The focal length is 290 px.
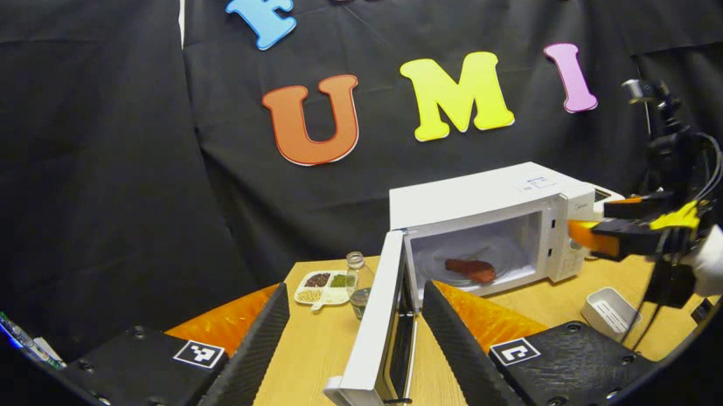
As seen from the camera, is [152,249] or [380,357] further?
[152,249]

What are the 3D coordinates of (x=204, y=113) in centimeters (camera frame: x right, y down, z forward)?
(-52.6, -31.8, 77.6)

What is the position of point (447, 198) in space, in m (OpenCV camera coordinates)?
(0.174, -0.007, 0.549)

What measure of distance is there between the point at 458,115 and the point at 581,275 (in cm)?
64.6

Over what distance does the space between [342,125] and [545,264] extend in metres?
0.698

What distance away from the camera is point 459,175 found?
2.788 feet

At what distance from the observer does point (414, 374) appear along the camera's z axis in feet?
1.288

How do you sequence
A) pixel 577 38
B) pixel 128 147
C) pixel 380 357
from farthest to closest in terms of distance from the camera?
pixel 577 38, pixel 128 147, pixel 380 357

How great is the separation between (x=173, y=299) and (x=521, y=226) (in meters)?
0.955

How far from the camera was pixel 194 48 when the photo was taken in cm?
71.2

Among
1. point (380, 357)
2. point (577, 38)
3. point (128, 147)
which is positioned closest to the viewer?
point (380, 357)

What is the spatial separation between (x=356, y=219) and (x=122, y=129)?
2.535 ft

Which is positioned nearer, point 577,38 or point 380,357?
point 380,357

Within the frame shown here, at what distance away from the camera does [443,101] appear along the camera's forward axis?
79.7 centimetres

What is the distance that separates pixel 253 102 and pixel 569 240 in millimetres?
948

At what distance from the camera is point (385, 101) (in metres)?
0.799

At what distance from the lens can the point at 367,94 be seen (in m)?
0.793

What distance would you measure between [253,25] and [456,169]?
88.4 cm

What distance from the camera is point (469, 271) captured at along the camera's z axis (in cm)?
56.6

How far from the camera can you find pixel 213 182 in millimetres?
828

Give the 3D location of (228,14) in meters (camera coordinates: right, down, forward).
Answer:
(-0.484, -0.741, 0.689)

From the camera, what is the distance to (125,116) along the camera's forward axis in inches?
20.95
